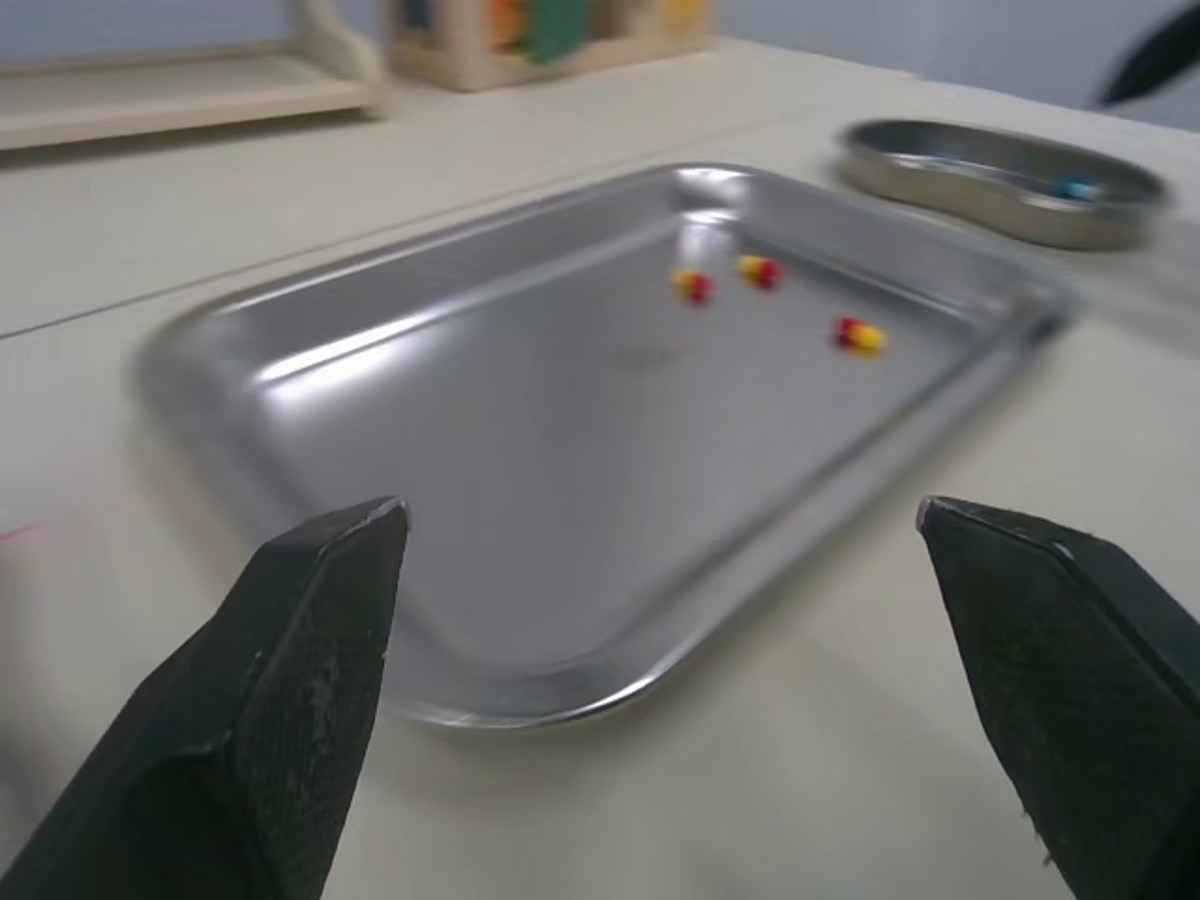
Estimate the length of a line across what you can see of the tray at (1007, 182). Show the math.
True size ≈ 16.3 cm
Edges: (842, 141), (1153, 219)
Size in the image = √((1153 - 842)² + (219 - 141)²) = 321 px
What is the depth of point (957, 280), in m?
0.31
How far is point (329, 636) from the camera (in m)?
0.07
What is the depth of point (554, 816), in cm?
14.1
